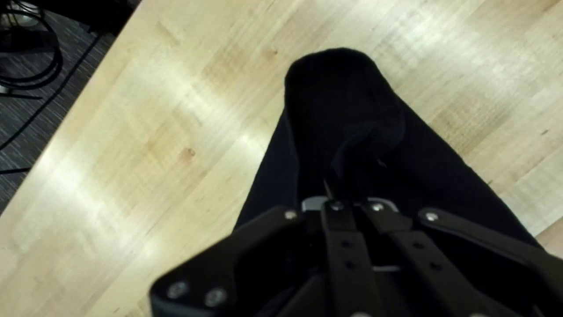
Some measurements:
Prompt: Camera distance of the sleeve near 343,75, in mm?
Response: 179 mm

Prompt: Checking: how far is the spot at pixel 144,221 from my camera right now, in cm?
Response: 24.6 cm

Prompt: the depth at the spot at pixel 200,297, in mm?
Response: 82 mm

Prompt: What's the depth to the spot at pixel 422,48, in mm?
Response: 176 mm

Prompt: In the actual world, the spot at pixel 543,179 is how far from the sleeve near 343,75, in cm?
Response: 11.4 cm

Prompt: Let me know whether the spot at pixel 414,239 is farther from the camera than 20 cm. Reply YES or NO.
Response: NO

